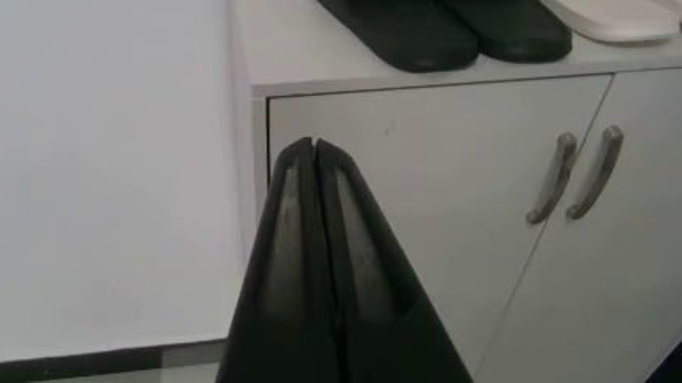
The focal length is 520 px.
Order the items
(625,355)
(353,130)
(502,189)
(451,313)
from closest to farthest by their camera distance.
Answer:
(353,130) < (502,189) < (451,313) < (625,355)

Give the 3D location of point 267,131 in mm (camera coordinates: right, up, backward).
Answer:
(-46, 36, -311)

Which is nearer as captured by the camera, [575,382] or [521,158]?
[521,158]

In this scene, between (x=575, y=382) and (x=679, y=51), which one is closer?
(x=679, y=51)

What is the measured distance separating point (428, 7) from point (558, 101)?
0.11 m

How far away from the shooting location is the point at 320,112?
0.31 meters

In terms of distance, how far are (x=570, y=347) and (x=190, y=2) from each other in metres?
0.54

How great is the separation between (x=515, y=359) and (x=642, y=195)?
23.5 cm

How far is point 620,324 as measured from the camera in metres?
0.58

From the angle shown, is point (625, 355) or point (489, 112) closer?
point (489, 112)

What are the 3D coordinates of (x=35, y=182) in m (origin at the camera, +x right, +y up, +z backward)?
(-0.370, 0.010, -0.587)

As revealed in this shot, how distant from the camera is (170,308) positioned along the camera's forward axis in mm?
784

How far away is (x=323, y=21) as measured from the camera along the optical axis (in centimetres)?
36.6

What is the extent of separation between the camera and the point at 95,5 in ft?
1.59

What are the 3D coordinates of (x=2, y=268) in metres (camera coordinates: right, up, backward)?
(-0.462, -0.107, -0.656)

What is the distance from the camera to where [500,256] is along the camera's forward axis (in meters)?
0.46

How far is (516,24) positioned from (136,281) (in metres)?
0.61

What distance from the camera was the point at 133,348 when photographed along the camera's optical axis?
2.694 ft

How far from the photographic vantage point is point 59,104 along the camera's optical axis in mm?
537

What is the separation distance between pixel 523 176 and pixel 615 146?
0.214ft

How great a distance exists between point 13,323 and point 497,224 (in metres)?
0.70

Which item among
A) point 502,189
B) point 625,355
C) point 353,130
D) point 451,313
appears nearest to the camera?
point 353,130

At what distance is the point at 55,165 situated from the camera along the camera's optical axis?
579 millimetres
